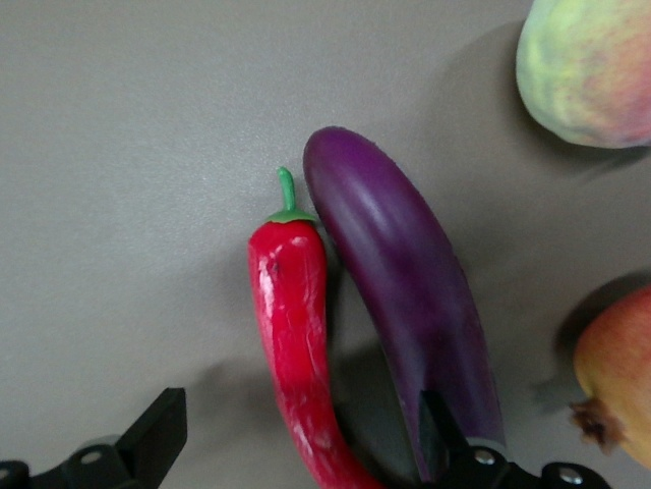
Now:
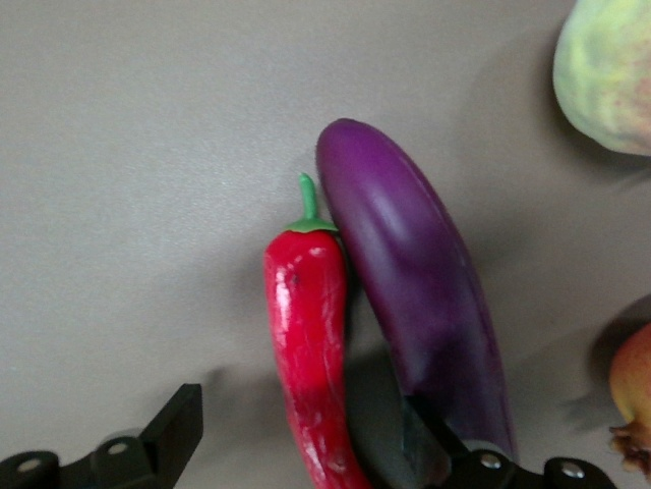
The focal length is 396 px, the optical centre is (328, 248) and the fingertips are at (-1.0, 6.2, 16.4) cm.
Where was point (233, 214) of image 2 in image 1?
[214, 208]
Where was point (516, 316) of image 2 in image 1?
[488, 303]
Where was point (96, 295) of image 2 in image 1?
[85, 287]
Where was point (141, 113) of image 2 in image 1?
[124, 113]
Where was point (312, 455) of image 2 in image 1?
[299, 433]
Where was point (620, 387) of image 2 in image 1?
[582, 367]
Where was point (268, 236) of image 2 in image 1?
[248, 229]
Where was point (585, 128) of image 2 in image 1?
[544, 122]
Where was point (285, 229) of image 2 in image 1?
[265, 221]
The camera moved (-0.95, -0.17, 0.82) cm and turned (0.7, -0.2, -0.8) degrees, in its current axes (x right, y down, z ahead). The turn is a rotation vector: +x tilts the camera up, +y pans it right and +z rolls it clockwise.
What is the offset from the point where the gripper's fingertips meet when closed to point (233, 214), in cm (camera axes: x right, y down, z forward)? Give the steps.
Same point in image 1: (214, 208)
Lens distortion: small
With the camera's turn undone = (214, 208) rotated by (-0.7, 0.2, 0.8) degrees = (216, 211)
Shift in x = 216 - 233 = -17 px
Pixels from centre = 216 - 328 = -112 px
Depth = (focal length · move right - pixels from centre · move ahead) / shift = (396 · (-0.95) - (-112) · 0.82) / (-17) = (-376.2 - (-91.84)) / (-17) = -284.36 / (-17) = 16.7 cm
Right of the camera = (x - centre x) · depth / focal length = (233 - 328) · 16.7 / 396 = -4.0 cm
Down from the camera = (y - centre y) · depth / focal length = (214 - 248) · 16.7 / 396 = -1.4 cm
From the fingertips = (right, down, depth) - fingertips = (-4.0, -1.4, 16.7) - (-1.0, 6.2, 16.4) = (-3.0, -7.6, 0.3) cm
Between the fingers? no
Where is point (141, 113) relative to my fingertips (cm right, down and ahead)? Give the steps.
Same point in image 1: (124, 113)
Lens distortion: small
With the camera's turn undone = (124, 113) rotated by (-0.7, 0.2, 0.8) degrees = (128, 116)
Shift in x = 128 - 141 = -13 px
Pixels from centre = 128 - 328 = -200 px
Depth = (focal length · move right - pixels from centre · move ahead) / shift = (396 · (-0.95) - (-200) · 0.82) / (-13) = (-376.2 - (-164)) / (-13) = -212.2 / (-13) = 16.3 cm
Right of the camera = (x - centre x) · depth / focal length = (141 - 328) · 16.3 / 396 = -7.7 cm
Down from the camera = (y - centre y) · depth / focal length = (113 - 248) · 16.3 / 396 = -5.6 cm
From the fingertips = (right, down, depth) - fingertips = (-7.7, -5.6, 16.3) - (-1.0, 6.2, 16.4) = (-6.7, -11.8, -0.1) cm
Between the fingers? no
